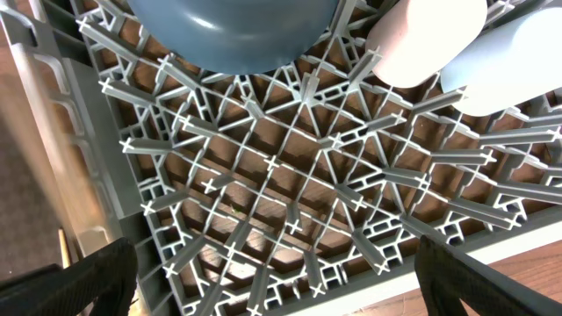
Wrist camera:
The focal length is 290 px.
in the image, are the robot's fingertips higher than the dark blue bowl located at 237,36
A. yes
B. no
B

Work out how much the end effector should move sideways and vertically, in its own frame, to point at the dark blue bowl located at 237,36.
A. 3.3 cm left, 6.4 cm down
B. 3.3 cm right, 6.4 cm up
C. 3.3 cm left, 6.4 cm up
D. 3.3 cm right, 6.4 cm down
C

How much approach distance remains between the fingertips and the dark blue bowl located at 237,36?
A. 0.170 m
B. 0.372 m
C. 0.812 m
A

